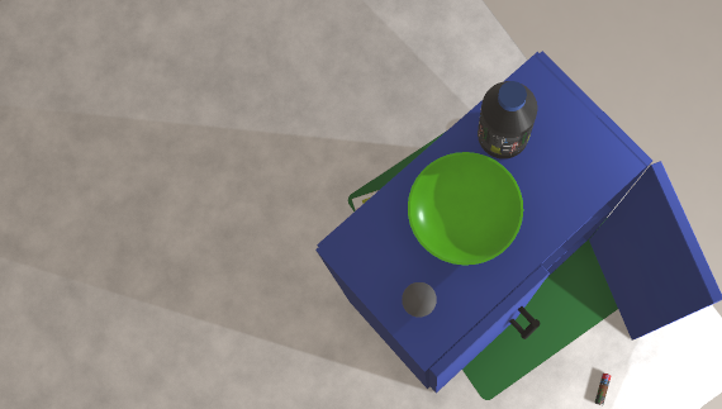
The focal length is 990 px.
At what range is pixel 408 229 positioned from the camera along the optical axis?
117.4cm

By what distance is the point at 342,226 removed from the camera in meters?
1.180

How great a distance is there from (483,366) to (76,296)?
2.251 ft

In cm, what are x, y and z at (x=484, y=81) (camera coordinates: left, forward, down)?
(-21.7, 172.3, -21.6)

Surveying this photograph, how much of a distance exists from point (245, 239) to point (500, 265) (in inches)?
25.36

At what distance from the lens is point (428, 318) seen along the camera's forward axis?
114.9cm

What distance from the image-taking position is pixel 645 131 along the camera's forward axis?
2502 millimetres

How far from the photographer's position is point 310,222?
1689mm

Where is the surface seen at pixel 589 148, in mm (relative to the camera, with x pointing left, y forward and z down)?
(-276, 1180, -67)

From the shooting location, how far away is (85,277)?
169.6cm

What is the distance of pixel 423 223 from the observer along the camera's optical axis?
3.814 feet

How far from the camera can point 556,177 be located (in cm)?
117.5

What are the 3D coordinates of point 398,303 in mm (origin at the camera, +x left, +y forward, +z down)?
(-44, 1155, 115)

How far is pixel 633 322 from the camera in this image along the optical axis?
1.543 meters
